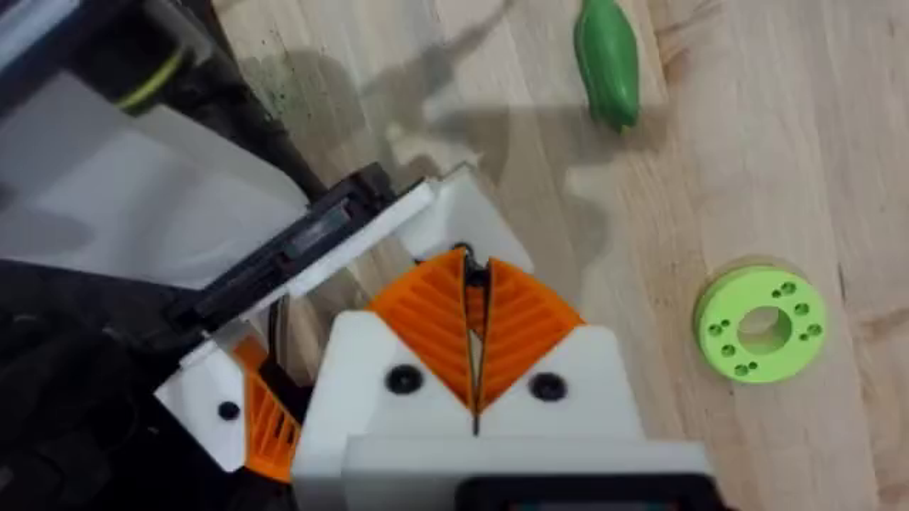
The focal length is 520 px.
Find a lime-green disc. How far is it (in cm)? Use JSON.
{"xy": [759, 314], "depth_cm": 38.9}
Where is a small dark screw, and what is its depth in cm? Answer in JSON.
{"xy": [405, 376], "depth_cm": 13.9}
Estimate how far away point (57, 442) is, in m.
1.17
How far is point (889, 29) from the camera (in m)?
0.34
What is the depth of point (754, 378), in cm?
38.3
